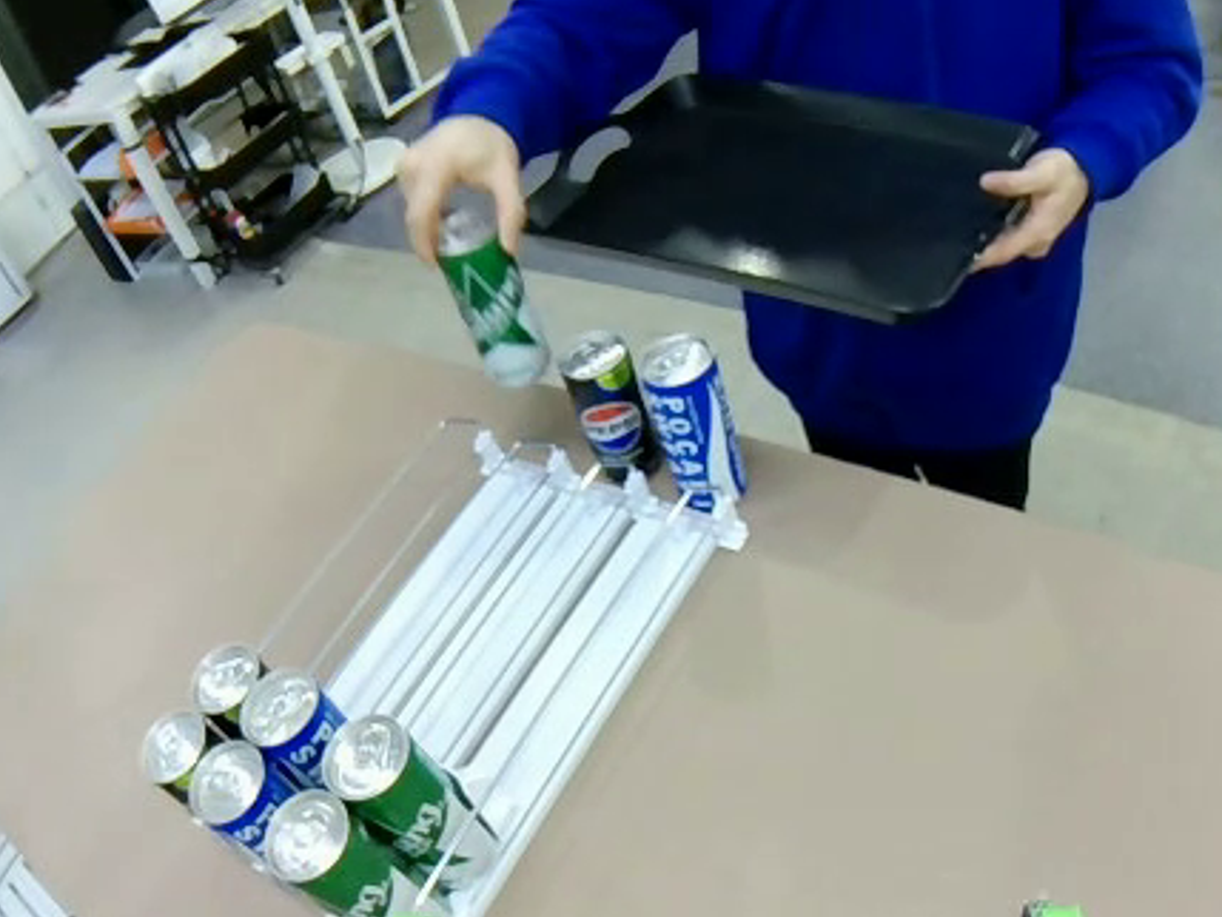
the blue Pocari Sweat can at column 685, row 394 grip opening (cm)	5.1
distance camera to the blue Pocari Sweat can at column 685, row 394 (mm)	676
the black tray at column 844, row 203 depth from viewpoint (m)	0.778
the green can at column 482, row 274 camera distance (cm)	68.3
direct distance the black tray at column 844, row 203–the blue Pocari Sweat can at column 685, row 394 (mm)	236
